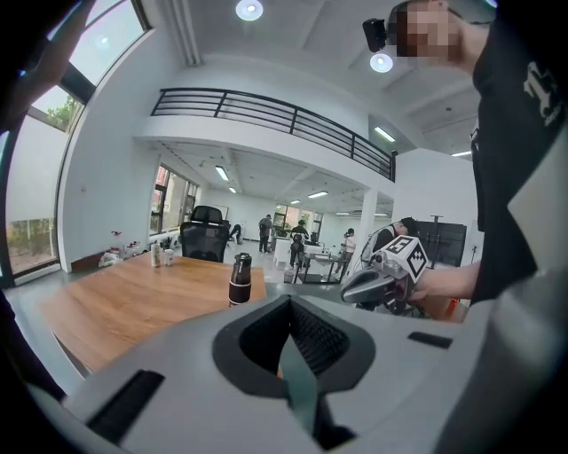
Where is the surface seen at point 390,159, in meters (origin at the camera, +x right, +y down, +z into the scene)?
(3.056, -2.044, 3.142)

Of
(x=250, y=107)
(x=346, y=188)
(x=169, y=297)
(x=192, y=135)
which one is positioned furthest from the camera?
(x=346, y=188)

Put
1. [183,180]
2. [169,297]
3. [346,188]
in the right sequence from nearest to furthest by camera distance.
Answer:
[169,297] < [346,188] < [183,180]

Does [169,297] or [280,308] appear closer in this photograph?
[280,308]

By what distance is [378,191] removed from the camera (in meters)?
2.876

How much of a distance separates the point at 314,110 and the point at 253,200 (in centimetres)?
410.5

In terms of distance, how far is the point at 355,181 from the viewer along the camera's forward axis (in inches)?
106.17

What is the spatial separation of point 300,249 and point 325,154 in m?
2.749

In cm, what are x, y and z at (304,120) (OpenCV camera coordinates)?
(37.8, -235.8, 245.7)

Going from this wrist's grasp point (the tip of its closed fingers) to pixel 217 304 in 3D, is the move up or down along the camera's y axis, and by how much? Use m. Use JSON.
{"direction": "down", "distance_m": 0.294}

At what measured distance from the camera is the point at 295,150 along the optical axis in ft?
7.529

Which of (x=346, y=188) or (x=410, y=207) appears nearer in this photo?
(x=410, y=207)

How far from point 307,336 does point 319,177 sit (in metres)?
3.924

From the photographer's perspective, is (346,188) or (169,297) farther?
(346,188)

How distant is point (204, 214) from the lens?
132.5 cm

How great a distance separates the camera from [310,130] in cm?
251.5

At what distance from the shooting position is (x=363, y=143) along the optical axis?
290.8 centimetres

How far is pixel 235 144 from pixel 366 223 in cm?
316.1

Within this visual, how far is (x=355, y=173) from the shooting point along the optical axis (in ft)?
8.718

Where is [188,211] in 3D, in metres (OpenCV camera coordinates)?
(-4.491, -0.757, 5.296)

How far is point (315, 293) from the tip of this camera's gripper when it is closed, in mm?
2678

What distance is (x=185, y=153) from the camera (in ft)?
10.145

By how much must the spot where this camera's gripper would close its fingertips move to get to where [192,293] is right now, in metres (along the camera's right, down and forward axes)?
(-0.479, 0.269, 0.436)

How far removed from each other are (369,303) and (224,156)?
3.719 metres

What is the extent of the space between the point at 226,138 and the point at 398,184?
4183 mm

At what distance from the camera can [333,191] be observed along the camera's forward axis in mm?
4475

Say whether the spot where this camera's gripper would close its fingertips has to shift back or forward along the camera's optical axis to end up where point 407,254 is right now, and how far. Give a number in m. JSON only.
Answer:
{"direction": "forward", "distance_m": 0.086}
